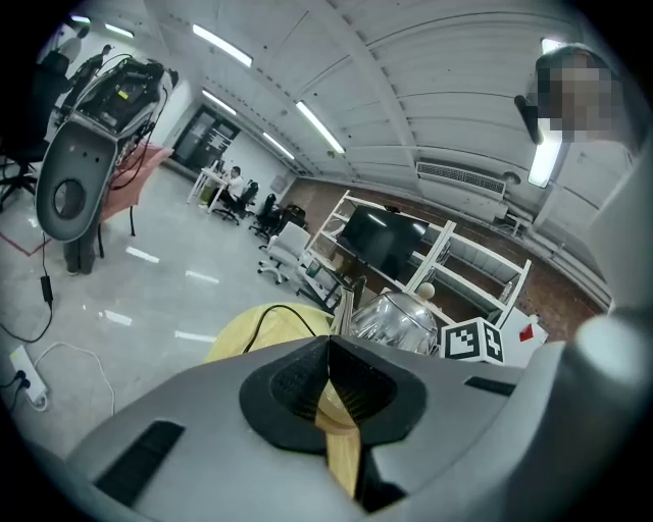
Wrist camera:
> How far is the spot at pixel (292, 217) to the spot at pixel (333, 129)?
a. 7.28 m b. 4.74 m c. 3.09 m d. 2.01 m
d
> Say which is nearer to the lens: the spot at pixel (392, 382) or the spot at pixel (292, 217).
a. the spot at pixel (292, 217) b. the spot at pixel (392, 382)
b
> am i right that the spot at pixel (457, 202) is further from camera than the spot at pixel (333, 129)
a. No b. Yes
a
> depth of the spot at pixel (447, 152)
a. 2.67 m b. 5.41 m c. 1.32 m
c
